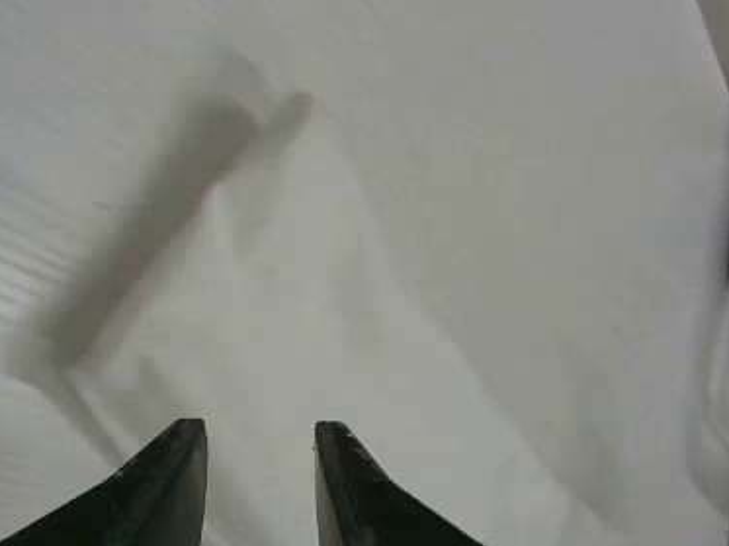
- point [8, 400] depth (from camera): 173 mm
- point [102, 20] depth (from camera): 198 mm
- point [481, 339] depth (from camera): 362 mm
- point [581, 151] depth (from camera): 452 mm
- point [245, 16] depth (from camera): 240 mm
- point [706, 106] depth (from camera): 663 mm
